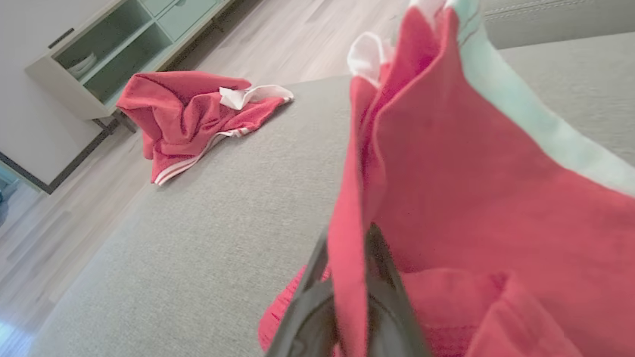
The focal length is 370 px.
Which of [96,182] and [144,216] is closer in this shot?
[144,216]

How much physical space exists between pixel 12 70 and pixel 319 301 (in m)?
2.453

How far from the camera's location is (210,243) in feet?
1.120

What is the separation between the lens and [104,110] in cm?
194.6

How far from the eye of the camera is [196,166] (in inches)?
19.25

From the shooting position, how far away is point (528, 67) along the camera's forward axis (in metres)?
0.291

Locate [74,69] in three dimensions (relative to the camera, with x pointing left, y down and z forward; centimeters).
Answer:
(119.6, -53.7, 194.8)

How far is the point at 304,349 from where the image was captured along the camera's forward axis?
0.066 meters

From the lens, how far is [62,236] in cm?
159.4

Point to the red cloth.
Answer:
(505,219)

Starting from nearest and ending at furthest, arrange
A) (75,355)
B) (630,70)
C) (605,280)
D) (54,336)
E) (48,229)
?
1. (605,280)
2. (630,70)
3. (75,355)
4. (54,336)
5. (48,229)

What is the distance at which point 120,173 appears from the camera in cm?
174.8

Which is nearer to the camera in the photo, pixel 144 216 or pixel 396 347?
pixel 396 347

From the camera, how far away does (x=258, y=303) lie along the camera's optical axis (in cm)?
26.1

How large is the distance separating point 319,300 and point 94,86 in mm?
2335

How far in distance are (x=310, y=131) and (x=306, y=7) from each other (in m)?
1.857

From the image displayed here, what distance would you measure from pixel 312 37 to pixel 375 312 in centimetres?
174.8

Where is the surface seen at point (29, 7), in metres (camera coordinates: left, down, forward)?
(1.438, -0.851, 1.977)
